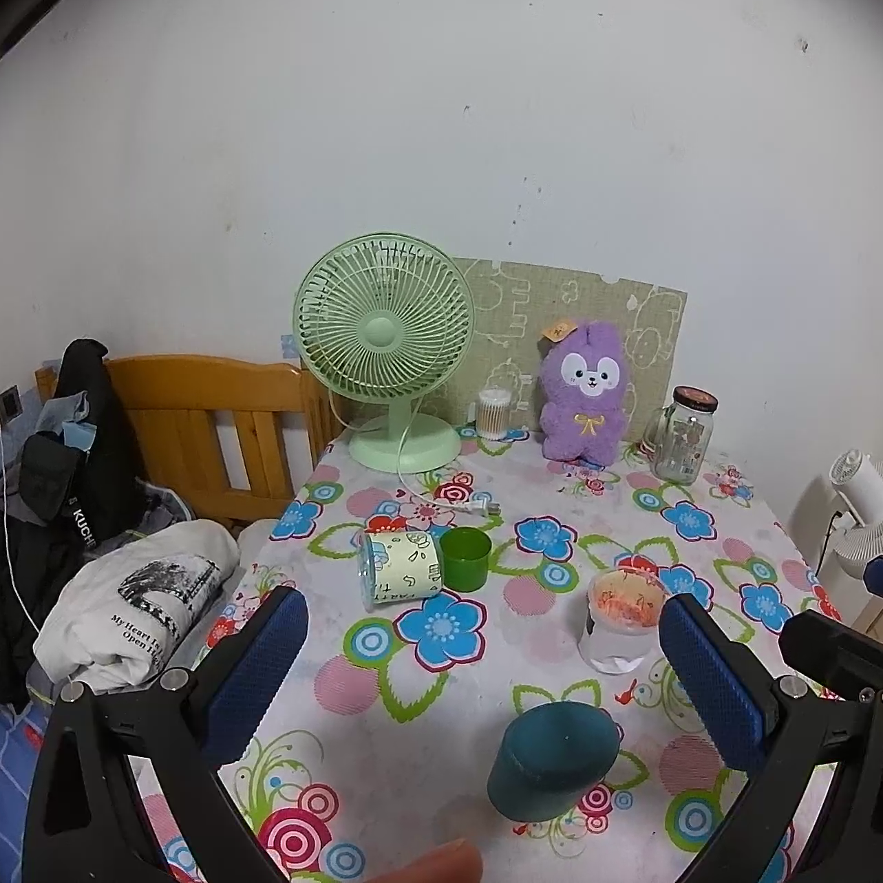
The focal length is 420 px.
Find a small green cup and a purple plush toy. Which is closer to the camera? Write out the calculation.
Small green cup: pixel (463, 548), depth ~ 43.0 cm
Purple plush toy: pixel (581, 374), depth ~ 60.7 cm
Depths: 43.0 < 60.7
Closer: small green cup
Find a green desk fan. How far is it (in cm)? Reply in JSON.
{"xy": [383, 312], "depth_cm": 43.8}
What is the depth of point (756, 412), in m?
0.70
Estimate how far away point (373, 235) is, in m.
0.40
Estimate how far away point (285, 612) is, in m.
0.10
